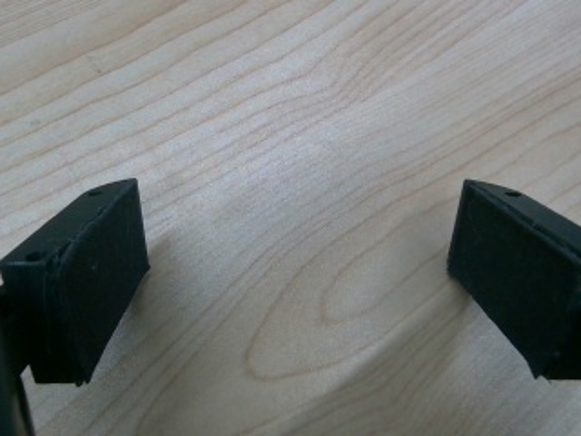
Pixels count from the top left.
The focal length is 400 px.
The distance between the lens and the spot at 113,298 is 75 millimeters.
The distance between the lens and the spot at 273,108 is 120 millimeters.
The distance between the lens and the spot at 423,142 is 118 millimeters.
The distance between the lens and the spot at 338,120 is 119 millimeters.
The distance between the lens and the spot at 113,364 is 88 millimeters.
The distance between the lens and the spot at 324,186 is 110 millimeters.
